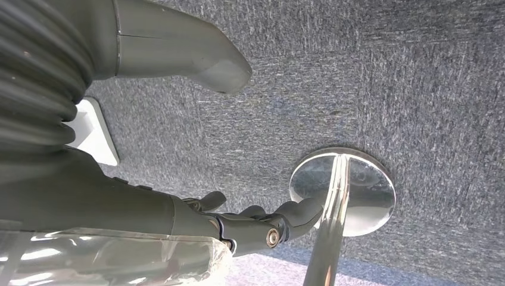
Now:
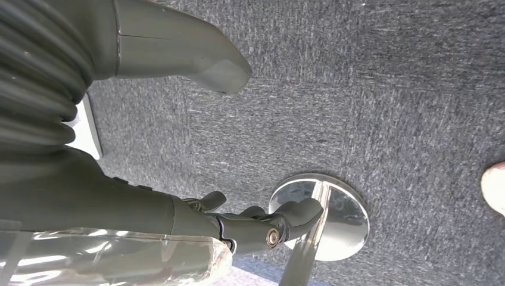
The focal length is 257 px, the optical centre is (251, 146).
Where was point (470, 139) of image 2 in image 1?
[494, 86]
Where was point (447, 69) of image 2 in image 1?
[460, 14]
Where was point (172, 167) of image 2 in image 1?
[188, 162]
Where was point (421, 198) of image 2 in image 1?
[447, 157]
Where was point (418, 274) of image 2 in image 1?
[453, 238]
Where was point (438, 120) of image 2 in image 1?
[456, 71]
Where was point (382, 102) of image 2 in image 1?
[393, 62]
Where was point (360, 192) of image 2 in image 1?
[381, 160]
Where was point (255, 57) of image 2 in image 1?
[256, 36]
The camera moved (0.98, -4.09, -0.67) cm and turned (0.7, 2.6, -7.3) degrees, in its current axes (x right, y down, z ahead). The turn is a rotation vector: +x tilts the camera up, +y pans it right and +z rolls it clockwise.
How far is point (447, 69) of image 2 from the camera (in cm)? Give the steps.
Match in image 1: (460, 14)
Lens distortion: small
Corrected for the turn = (460, 14) rotated by (-0.7, -2.6, 7.3) degrees = (454, 48)
Shift in y = 48 - 69 = -21 px
Pixels from centre = 48 - 146 = -98 px
Depth = (focal length * move down - pixels from centre * move ahead) / shift = (257 * (-4.09) - (-98) * (-0.67)) / (-21) = (-1051.13 - 65.66) / (-21) = -1116.79 / (-21) = 53.2 cm
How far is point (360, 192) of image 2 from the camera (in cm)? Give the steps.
Match in image 1: (381, 160)
Lens distortion: small
Corrected for the turn = (381, 160) rotated by (-0.7, -2.6, 7.3) degrees = (364, 178)
Shift in y = 178 - 192 = -14 px
Pixels from centre = 178 - 146 = 32 px
Depth = (focal length * move down - pixels from centre * move ahead) / shift = (257 * (-4.09) - 32 * (-0.67)) / (-14) = (-1051.13 - (-21.44)) / (-14) = -1029.69 / (-14) = 73.5 cm
